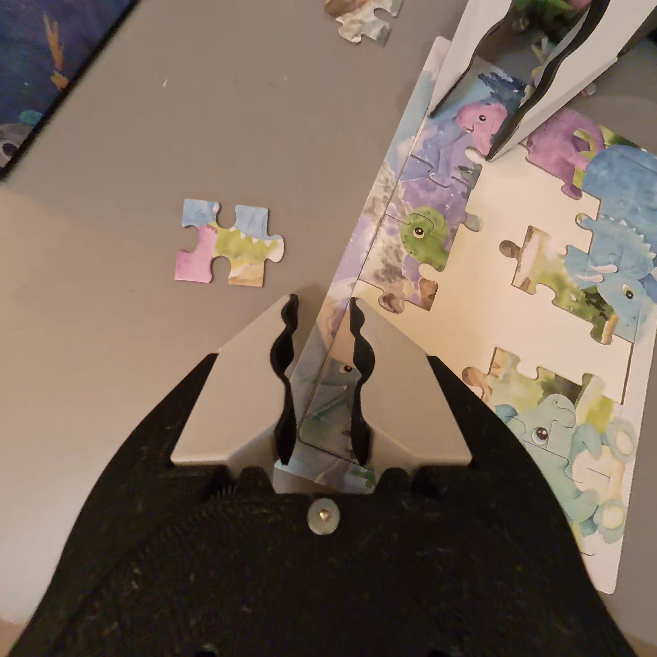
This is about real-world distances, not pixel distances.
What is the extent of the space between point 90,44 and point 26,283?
13.4 cm

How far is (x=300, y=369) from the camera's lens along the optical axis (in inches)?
5.84

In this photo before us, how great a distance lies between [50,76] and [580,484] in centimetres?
36.5

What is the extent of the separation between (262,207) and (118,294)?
0.289 feet

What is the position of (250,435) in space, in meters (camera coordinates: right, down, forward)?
(-0.019, 0.026, 0.068)

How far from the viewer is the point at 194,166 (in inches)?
6.11

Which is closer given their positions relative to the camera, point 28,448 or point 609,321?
point 28,448

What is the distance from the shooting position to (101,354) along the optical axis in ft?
0.442

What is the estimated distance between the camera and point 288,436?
0.233ft

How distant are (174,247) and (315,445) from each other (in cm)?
12.9

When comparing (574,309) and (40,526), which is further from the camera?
(574,309)

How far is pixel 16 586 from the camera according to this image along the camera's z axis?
0.117 m

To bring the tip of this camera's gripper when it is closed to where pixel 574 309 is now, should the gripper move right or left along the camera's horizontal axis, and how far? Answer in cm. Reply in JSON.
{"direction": "right", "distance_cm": 16.1}

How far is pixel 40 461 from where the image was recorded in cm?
12.4

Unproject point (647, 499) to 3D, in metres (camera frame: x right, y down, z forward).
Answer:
(0.196, 0.105, 0.169)

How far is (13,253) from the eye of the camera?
135 mm

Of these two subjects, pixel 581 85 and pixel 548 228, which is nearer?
pixel 581 85

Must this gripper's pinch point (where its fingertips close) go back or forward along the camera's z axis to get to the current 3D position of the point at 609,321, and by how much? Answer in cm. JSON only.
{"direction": "forward", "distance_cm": 3.1}

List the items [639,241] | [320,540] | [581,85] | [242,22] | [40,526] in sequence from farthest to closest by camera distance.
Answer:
[639,241] > [242,22] > [581,85] > [40,526] > [320,540]

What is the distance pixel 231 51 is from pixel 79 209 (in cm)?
13.2

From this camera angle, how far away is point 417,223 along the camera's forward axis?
0.172 metres

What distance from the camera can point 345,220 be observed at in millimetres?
165

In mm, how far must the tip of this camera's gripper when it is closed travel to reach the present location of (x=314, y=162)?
88

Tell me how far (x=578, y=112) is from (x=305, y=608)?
0.323m

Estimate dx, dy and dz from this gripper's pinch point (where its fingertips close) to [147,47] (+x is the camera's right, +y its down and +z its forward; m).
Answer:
(-0.105, -0.149, 0.008)

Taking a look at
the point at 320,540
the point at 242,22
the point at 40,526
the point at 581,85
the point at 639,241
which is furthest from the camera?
the point at 639,241

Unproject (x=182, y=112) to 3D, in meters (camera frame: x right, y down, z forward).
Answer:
(-0.084, -0.124, 0.159)
